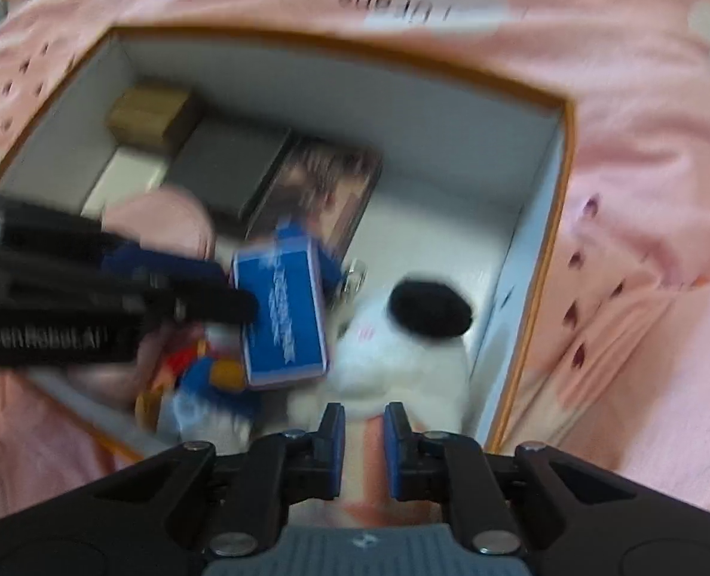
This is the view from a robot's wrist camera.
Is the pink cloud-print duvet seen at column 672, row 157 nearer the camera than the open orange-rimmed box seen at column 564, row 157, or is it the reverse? Closer: the open orange-rimmed box
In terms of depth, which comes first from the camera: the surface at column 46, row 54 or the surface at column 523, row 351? The surface at column 523, row 351 is in front.
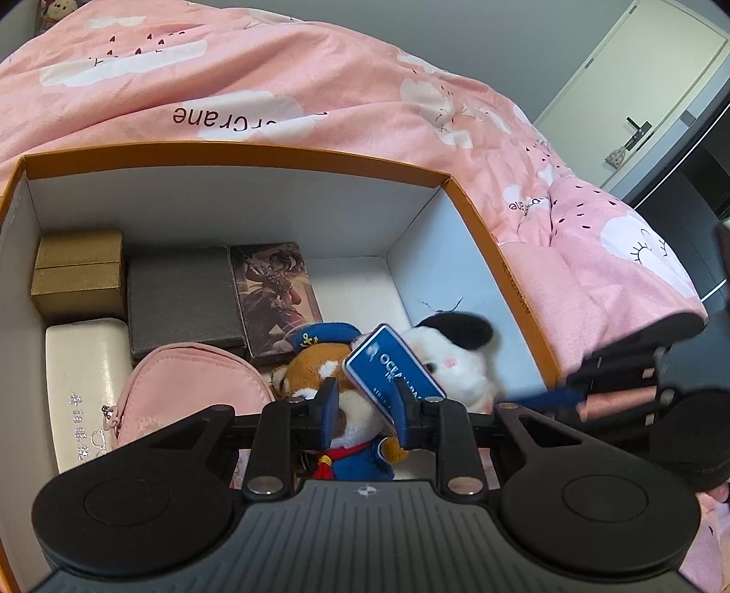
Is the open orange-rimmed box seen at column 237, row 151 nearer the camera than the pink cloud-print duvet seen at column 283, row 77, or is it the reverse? Closer: the open orange-rimmed box
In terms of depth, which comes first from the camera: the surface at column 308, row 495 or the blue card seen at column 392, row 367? The surface at column 308, row 495 is in front.
